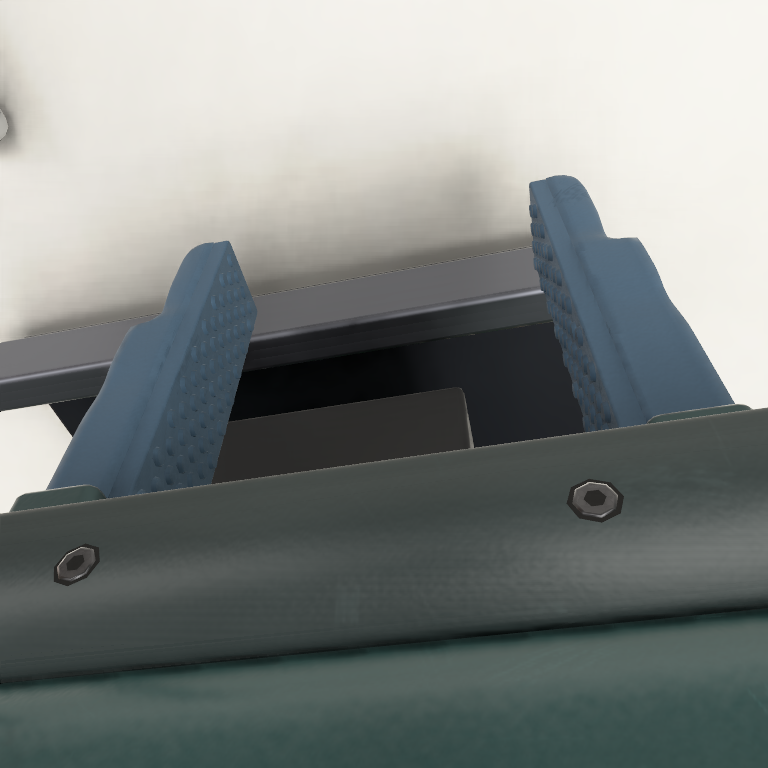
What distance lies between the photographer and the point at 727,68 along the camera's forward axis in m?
0.164

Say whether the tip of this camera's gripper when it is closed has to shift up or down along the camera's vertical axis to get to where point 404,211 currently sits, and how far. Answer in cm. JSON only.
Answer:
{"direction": "up", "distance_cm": 1.9}

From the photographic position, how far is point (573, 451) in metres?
0.064

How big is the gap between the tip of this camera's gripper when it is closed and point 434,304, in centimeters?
2.9

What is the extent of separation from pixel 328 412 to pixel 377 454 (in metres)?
0.022

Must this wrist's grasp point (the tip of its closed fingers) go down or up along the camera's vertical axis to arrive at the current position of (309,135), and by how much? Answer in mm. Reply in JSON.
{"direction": "up", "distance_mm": 36}

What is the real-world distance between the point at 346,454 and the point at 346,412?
15 mm

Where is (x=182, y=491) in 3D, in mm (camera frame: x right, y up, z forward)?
(-22, -11, 72)

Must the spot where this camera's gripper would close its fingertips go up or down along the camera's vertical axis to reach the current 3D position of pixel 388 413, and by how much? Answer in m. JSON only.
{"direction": "down", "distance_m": 0.037}

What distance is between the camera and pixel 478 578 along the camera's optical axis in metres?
0.056

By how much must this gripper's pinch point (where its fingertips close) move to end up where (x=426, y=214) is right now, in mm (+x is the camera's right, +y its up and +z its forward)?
(12, 18, 41)

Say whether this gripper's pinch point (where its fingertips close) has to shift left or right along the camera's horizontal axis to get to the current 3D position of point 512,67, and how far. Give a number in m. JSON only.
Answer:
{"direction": "right", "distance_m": 0.032}

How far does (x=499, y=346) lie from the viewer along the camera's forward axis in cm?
20.8

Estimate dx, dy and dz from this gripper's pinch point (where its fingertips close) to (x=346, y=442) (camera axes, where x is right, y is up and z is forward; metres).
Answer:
(-0.009, -0.044, 0.015)

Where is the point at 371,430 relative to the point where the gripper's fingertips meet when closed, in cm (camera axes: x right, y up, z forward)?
(-0.3, -4.1, 1.6)

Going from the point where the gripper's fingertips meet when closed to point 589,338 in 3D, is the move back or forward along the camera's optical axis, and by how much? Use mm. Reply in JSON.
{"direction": "back", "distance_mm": 53}

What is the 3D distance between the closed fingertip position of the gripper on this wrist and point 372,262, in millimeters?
52

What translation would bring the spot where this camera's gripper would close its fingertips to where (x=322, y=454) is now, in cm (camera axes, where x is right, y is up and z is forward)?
(-1.5, -4.7, 1.3)

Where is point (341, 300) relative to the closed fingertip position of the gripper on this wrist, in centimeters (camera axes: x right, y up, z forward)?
(-1.2, -0.7, 3.4)

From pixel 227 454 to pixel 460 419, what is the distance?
0.196 ft
